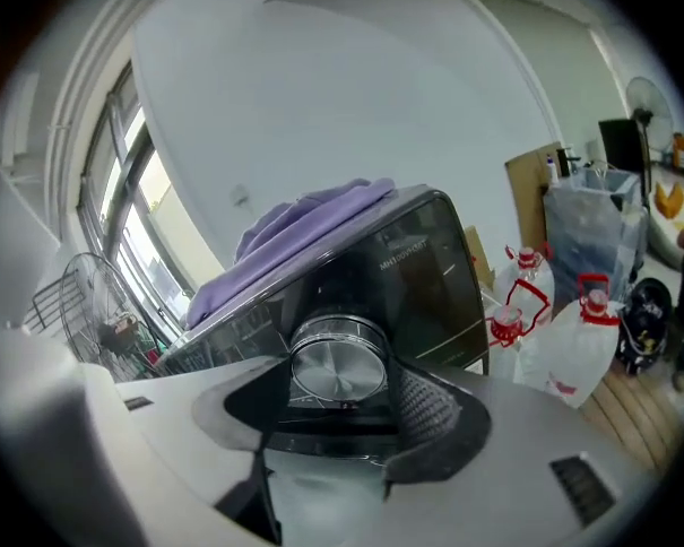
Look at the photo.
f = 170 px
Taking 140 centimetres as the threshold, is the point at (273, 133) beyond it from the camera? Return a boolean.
False
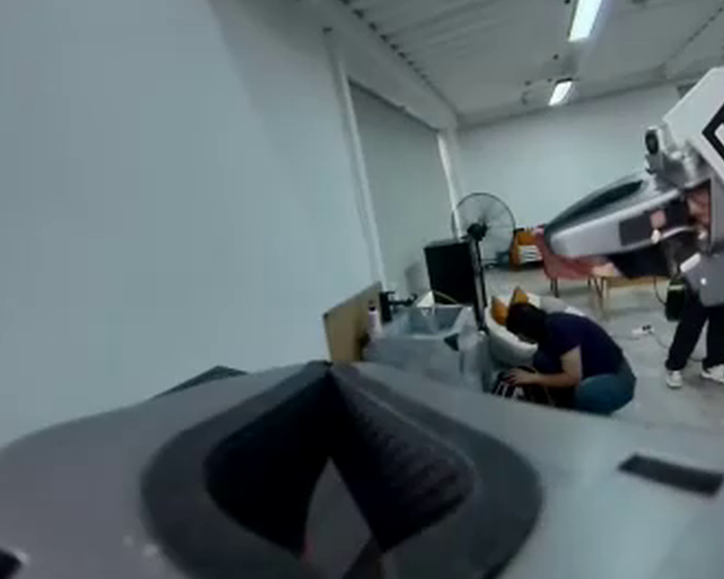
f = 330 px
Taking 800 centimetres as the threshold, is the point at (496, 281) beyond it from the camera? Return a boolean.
False
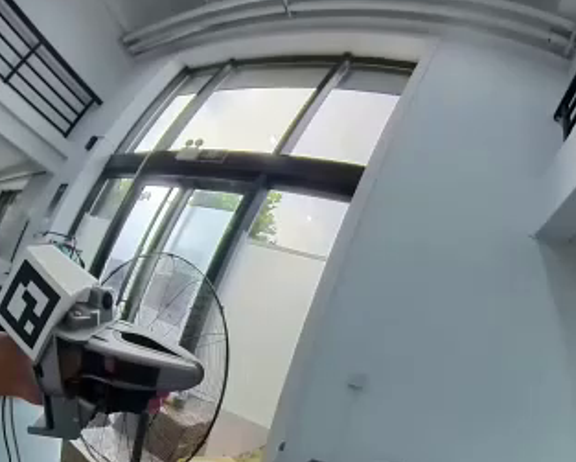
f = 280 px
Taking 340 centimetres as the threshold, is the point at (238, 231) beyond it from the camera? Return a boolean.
False
